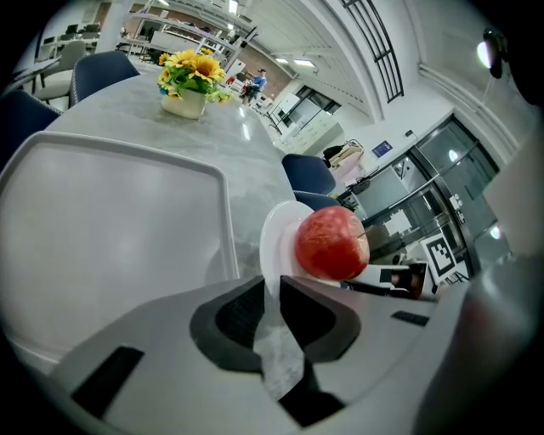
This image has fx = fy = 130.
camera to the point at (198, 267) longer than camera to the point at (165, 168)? no
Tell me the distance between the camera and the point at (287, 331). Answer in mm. 161
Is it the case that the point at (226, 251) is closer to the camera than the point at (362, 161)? yes
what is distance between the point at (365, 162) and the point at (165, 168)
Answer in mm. 3798
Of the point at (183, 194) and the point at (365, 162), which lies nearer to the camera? point at (183, 194)
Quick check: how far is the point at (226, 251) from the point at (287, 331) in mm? 160
